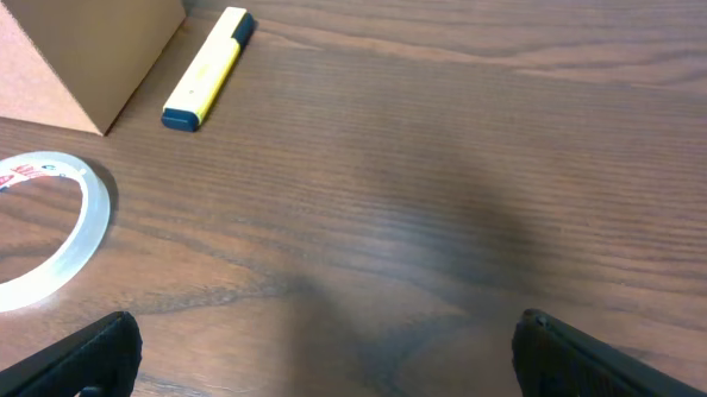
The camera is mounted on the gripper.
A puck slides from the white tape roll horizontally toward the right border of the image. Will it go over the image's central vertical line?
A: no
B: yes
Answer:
B
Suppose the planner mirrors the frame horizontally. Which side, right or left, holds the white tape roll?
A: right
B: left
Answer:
A
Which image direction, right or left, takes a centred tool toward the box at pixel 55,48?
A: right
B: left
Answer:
B
